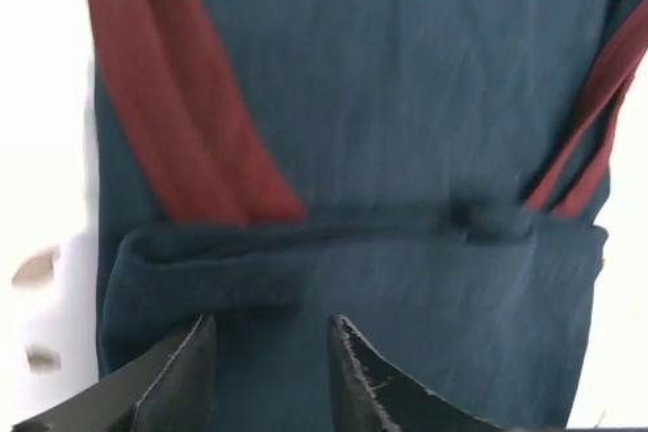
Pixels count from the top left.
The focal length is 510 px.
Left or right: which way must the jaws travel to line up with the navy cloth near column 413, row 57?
Right.
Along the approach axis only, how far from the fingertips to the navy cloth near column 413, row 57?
96 mm.
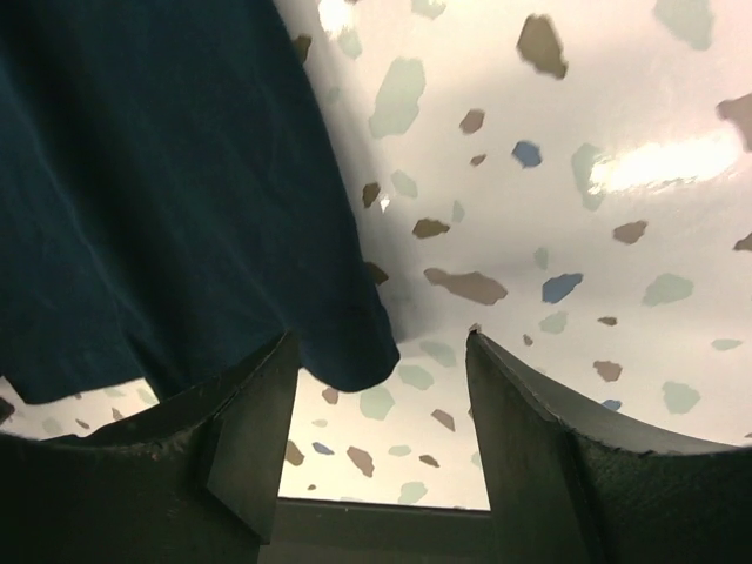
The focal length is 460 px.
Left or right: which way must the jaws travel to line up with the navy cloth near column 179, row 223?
Left.
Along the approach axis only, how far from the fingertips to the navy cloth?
63 mm.
